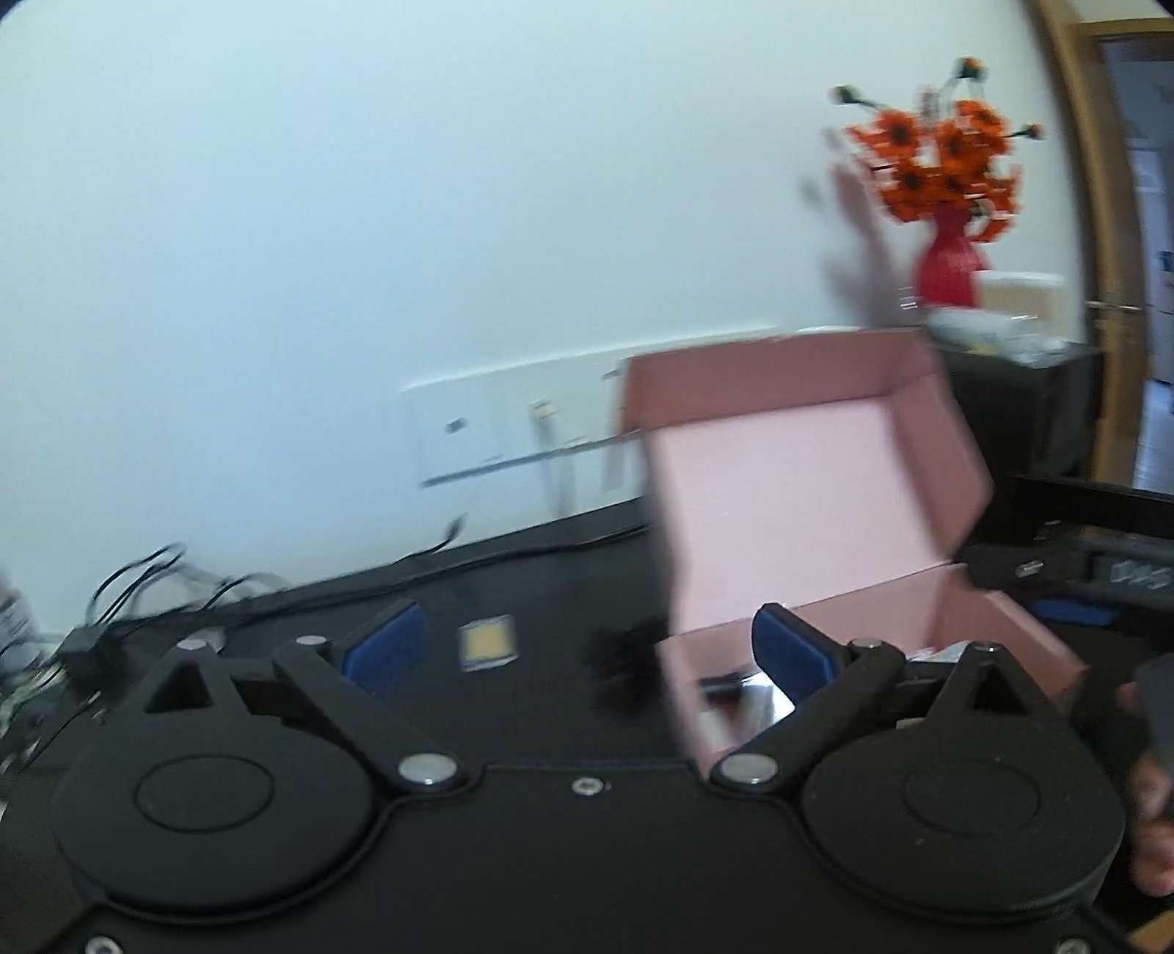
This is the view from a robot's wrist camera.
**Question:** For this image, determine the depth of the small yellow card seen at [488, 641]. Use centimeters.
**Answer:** 36.0 centimeters.

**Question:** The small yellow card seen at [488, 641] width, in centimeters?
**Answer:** 4.0 centimeters.

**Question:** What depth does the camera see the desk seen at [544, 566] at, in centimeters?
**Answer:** 46.7 centimeters.

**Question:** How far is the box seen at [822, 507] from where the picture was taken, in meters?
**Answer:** 0.276 meters.

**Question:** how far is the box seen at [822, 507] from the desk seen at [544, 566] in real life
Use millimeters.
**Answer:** 258 millimeters.

